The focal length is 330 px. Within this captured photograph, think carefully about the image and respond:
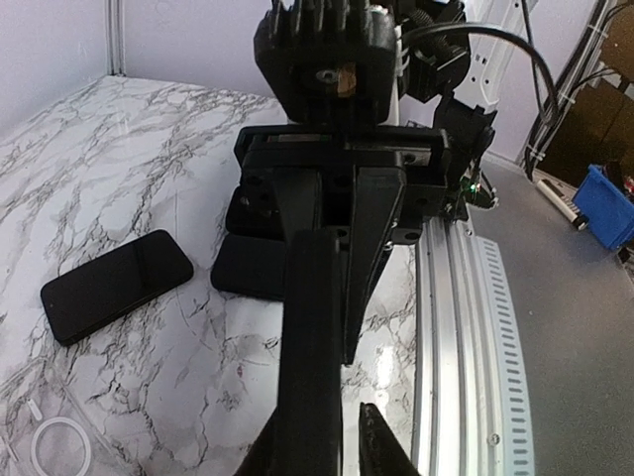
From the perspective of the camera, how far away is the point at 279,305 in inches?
11.63

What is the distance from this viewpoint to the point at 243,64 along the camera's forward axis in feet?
2.107

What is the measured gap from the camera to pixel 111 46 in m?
0.601

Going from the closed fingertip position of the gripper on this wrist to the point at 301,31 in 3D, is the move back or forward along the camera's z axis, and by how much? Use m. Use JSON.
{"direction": "back", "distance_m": 0.023}

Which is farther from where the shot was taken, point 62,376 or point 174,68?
point 174,68

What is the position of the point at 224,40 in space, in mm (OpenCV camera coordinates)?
(-212, -439, 605)

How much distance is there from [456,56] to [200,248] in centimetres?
28.6

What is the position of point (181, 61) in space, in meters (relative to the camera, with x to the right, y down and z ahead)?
(-0.327, -0.422, 0.648)

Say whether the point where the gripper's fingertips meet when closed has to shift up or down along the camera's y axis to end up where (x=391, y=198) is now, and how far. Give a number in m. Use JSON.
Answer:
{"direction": "up", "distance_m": 0.071}

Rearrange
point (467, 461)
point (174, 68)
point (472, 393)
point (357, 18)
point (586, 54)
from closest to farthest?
point (357, 18) → point (467, 461) → point (472, 393) → point (586, 54) → point (174, 68)

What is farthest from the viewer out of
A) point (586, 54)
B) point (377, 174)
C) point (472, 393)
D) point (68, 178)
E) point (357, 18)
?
point (586, 54)

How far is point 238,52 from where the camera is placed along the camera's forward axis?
0.622 m

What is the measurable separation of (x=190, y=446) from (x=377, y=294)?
21.9cm

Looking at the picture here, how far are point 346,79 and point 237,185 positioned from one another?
0.329 m

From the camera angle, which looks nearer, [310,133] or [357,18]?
[357,18]

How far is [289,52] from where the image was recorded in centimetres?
7.5

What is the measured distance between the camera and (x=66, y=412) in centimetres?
18.1

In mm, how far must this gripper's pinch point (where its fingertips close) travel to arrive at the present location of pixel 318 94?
103

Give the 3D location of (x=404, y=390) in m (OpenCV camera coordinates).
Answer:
(0.069, 0.122, 0.259)

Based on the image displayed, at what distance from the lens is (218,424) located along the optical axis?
211mm

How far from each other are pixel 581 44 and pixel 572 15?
0.061 meters

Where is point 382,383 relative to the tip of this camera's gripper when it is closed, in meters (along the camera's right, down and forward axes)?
(0.049, 0.063, 0.169)

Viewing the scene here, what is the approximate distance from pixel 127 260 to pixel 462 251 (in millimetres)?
383

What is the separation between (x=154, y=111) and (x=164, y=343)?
1.428 feet

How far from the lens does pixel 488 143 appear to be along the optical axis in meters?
0.407

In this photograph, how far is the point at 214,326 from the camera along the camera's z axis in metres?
0.267

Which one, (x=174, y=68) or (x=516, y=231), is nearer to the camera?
(x=516, y=231)
